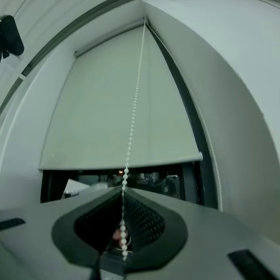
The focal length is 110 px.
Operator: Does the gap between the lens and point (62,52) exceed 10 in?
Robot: yes
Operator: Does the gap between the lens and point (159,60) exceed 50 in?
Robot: no
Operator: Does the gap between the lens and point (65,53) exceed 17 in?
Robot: yes
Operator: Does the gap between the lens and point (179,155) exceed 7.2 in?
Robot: yes
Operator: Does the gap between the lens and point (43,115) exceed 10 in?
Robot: yes
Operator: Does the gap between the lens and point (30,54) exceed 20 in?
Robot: yes
